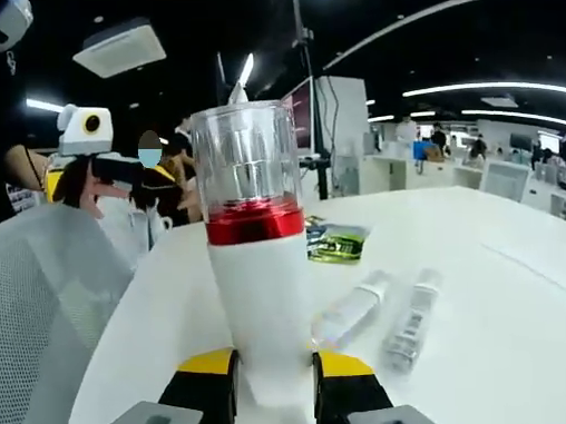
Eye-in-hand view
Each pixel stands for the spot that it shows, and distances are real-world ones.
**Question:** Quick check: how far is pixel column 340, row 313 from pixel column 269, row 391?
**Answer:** 96 mm.

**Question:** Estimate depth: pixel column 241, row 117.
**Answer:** 77 mm.

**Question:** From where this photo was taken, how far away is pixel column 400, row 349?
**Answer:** 123 mm.

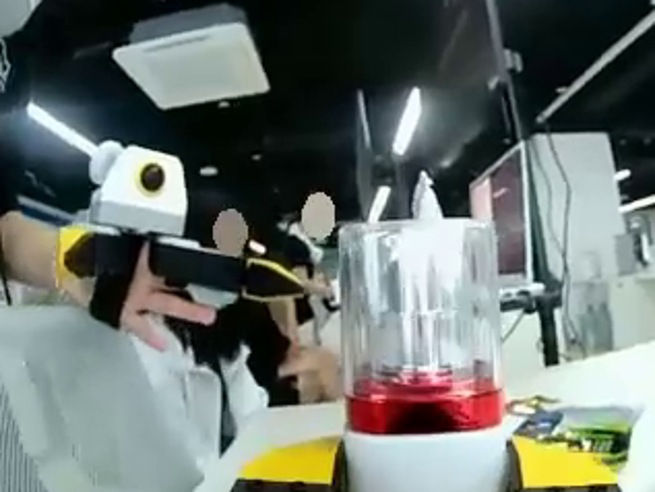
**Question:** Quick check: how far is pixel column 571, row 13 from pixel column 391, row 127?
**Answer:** 2251 mm.

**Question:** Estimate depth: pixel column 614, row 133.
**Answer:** 4411 mm.

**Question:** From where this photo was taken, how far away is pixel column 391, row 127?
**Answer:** 4460 mm.

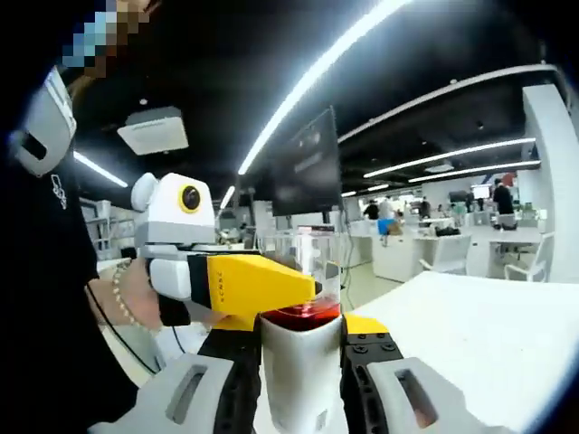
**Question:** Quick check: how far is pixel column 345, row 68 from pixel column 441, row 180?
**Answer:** 5534 mm.

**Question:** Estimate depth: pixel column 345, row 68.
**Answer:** 1655 mm.

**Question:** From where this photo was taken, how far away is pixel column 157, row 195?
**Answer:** 131 mm.

